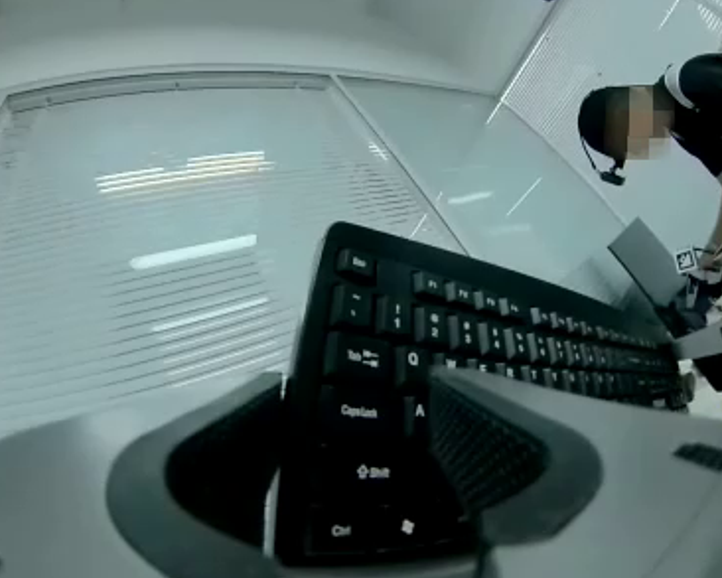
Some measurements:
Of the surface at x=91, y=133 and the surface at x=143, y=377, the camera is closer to the surface at x=143, y=377.
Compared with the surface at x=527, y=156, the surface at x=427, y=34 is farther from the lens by 48.3 cm.
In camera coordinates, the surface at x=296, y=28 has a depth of 117.6 cm.
